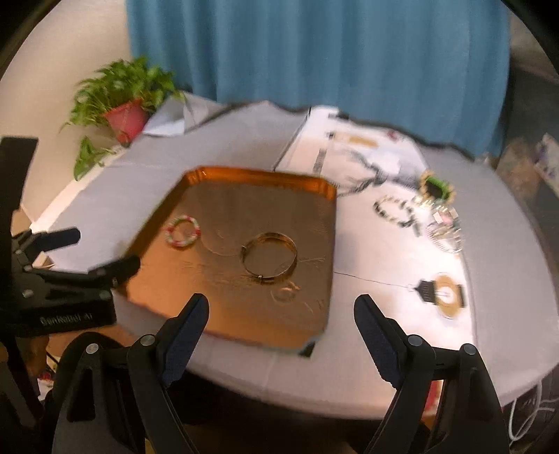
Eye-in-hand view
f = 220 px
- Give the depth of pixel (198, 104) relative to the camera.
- 51.8 centimeters
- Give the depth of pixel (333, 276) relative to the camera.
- 22.2 centimeters
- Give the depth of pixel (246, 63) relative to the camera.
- 50.2 centimeters
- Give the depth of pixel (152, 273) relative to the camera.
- 22.6 centimeters
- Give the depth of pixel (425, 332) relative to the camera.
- 17.0 centimeters
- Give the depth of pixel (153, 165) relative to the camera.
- 41.2 centimeters
